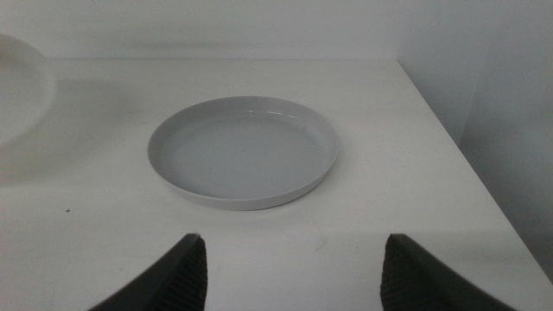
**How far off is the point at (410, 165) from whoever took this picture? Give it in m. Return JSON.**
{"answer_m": 0.396}

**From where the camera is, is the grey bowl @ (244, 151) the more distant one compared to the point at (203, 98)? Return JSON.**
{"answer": false}

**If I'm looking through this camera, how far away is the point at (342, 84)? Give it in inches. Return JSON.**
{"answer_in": 21.7}

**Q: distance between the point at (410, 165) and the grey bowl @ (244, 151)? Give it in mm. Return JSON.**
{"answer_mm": 170}

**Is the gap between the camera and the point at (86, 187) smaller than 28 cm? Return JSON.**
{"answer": false}

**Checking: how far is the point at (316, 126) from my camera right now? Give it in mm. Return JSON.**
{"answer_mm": 435}

